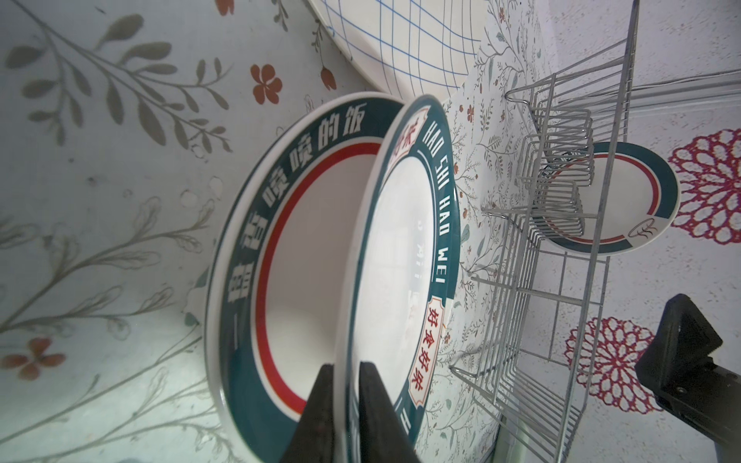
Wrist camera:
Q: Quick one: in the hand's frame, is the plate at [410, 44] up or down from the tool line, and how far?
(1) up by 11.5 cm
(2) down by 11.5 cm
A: 1
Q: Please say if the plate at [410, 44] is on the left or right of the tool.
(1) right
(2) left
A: 1
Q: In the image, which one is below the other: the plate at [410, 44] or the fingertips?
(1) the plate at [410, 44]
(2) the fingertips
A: 2
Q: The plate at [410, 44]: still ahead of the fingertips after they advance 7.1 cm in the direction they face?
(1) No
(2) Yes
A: 2
